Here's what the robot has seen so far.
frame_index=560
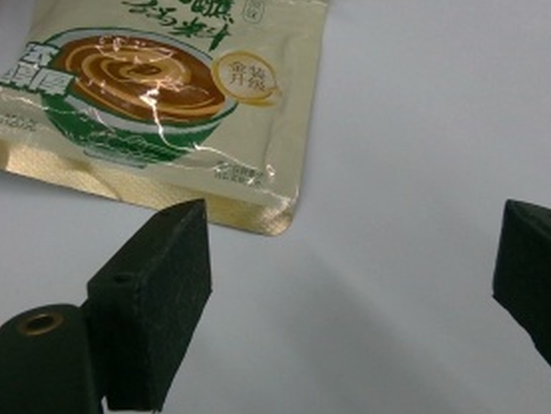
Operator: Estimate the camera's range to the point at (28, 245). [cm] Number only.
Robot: 14.4
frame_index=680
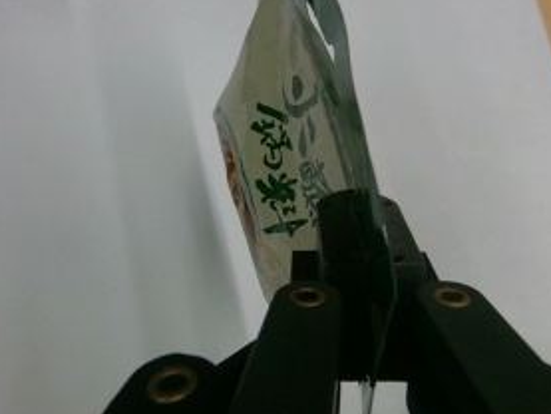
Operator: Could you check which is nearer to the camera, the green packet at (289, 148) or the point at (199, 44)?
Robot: green packet at (289, 148)
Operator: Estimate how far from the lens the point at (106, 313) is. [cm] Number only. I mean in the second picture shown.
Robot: 28.0
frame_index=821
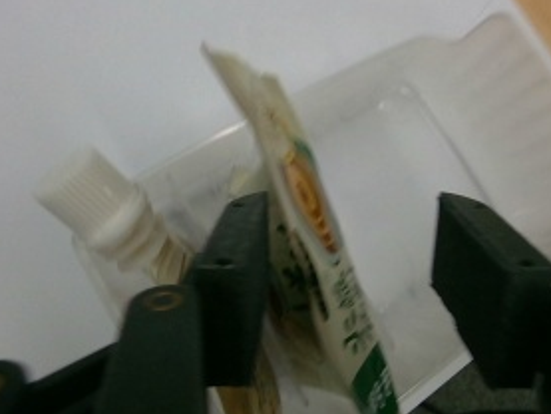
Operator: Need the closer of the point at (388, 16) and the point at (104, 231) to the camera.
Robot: point at (104, 231)
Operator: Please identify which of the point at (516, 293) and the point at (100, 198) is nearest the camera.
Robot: point at (516, 293)
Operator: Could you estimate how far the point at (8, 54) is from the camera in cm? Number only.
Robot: 27.2
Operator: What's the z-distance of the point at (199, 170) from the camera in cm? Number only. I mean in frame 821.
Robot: 25.4
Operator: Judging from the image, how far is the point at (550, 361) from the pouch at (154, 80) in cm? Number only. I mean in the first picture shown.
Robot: 14.7
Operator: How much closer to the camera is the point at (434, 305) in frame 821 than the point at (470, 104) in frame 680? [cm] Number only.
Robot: 9.0
